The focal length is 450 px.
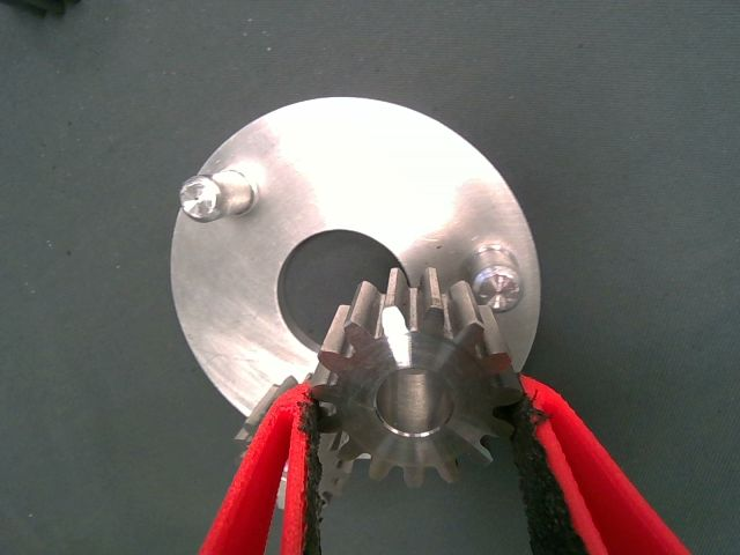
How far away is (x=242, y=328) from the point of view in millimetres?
175

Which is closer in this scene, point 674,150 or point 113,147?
point 674,150

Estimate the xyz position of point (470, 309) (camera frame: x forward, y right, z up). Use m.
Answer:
(0.089, 0.019, -0.005)

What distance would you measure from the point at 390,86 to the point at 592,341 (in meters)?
0.111

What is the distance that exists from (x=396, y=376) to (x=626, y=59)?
0.391 feet

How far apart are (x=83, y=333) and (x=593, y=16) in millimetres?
226

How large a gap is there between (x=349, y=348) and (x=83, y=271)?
6.01 inches

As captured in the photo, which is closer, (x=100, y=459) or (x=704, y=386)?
(x=704, y=386)

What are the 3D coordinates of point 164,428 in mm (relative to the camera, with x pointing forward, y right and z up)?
(201, -95, -65)

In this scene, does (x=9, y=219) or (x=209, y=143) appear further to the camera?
(x=9, y=219)

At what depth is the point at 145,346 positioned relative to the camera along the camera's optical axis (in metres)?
0.190

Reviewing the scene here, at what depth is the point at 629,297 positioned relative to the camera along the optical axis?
0.493 feet

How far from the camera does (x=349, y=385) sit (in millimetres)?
87

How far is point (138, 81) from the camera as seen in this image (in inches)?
6.19

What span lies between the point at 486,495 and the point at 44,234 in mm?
213

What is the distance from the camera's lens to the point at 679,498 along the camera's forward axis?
0.171 m

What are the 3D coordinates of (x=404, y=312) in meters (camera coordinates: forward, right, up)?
(0.089, 0.006, -0.005)

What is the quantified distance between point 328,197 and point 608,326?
107mm

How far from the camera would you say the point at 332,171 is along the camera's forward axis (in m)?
0.150

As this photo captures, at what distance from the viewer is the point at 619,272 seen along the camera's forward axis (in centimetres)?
14.8

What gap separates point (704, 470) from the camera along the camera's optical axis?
0.543ft

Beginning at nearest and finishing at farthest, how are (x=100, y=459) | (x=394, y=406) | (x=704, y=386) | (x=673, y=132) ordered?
(x=394, y=406) → (x=673, y=132) → (x=704, y=386) → (x=100, y=459)

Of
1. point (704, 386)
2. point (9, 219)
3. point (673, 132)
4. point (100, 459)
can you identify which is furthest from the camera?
point (100, 459)
